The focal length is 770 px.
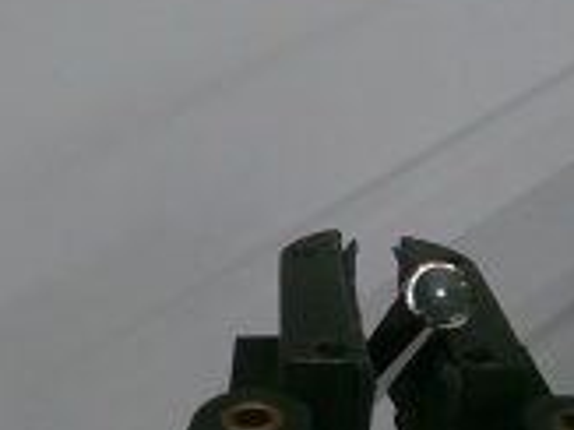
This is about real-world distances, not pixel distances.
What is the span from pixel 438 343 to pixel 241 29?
7.89 inches

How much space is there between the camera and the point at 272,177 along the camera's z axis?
234 millimetres

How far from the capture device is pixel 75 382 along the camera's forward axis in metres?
0.203

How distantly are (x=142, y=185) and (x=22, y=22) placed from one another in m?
0.084

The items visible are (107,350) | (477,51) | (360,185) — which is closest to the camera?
(107,350)

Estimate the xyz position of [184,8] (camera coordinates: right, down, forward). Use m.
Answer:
(-0.036, -0.072, 0.272)

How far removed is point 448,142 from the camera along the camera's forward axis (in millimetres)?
237

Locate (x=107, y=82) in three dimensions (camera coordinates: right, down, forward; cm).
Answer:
(-5.9, -4.3, 25.6)

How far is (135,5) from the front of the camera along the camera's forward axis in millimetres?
274

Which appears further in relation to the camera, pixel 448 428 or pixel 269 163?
pixel 269 163

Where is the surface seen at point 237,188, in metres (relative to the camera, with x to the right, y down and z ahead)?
(-0.015, -0.008, 0.232)

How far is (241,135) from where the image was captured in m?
0.243

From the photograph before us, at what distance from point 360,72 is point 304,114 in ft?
0.082

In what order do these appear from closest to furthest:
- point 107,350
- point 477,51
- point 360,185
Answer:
point 107,350 → point 360,185 → point 477,51

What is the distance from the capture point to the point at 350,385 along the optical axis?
79mm

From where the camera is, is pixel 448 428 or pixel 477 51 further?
pixel 477 51

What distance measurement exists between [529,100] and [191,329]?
0.128 meters

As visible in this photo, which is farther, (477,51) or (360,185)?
(477,51)

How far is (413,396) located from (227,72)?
0.602ft

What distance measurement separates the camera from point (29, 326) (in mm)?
212

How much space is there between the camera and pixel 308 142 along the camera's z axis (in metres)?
0.240

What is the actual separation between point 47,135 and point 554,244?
0.522 ft

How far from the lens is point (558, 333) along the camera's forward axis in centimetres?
20.3
